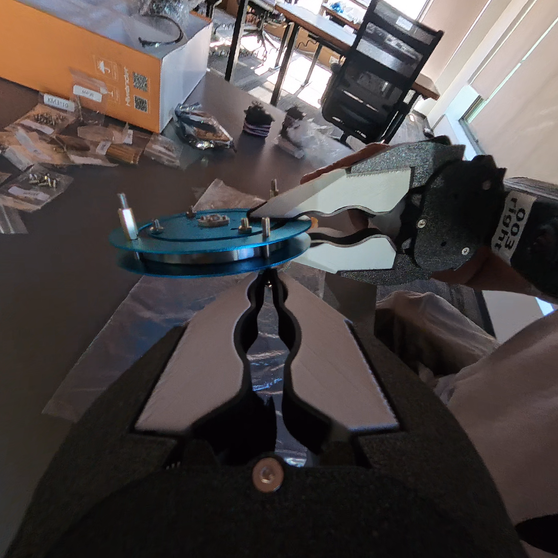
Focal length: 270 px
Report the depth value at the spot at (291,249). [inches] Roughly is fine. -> About 6 in from the camera.
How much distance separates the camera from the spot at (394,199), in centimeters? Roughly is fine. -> 18 cm, roughly.
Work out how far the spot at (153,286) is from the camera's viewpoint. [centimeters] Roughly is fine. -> Depth: 24 cm.
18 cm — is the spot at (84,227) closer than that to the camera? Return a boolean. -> False
